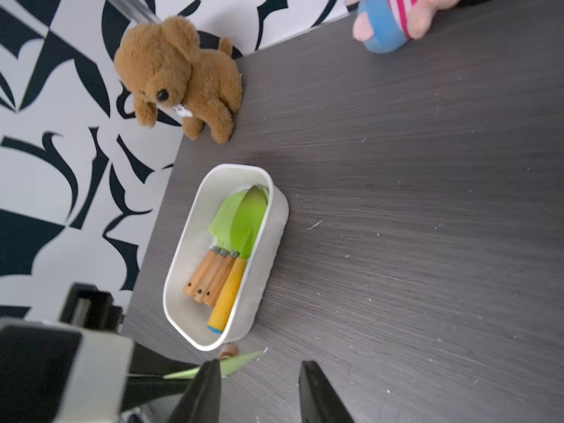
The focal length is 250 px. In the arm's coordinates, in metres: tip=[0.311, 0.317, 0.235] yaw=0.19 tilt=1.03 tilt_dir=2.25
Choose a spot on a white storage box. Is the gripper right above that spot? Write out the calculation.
White storage box: at (268, 250)
Where the gripper would land: (401, 355)
Gap right in the picture ~ -0.131 m
Gap up in the picture ~ 0.117 m
Picture right, in the arm's axes = (cos(yaw), sin(yaw)) = (cos(0.19), sin(0.19)) = (0.982, 0.189)
Picture up, in the arm's axes = (-sin(yaw), cos(yaw)) = (-0.189, 0.982)
Move = gap right * picture right + gap up * picture up = -0.131 * (0.982, 0.189) + 0.117 * (-0.189, 0.982) = (-0.151, 0.090) m
Target = tip + move = (0.311, 0.317) + (-0.151, 0.090) = (0.160, 0.407) m
Distance to move = sqrt((-0.151)**2 + 0.090**2) = 0.176 m
Lined up (within 0.02 m)? 0.176 >= 0.02, so no
